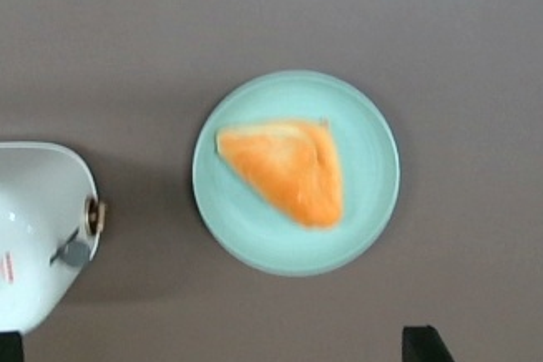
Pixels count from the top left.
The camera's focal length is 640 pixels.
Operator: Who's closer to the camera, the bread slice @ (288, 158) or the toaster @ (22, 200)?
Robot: the toaster
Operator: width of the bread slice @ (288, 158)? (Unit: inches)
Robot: 4.0 inches
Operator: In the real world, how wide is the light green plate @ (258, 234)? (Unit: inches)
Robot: 8.1 inches
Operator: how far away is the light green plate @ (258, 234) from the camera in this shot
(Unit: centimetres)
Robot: 65.7 centimetres
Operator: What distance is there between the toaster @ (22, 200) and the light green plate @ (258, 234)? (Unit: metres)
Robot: 0.248 metres
